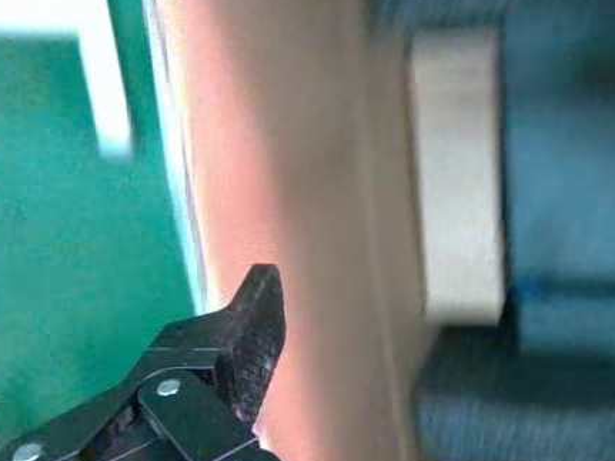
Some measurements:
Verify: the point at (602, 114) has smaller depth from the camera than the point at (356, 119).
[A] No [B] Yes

A

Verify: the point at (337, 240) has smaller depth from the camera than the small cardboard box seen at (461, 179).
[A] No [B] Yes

B

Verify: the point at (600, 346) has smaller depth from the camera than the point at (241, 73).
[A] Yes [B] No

B

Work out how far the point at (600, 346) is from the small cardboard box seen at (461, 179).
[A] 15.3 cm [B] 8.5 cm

A

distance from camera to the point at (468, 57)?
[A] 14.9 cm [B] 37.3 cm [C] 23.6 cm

B

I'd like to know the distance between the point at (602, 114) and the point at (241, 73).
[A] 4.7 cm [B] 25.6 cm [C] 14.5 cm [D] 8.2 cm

B

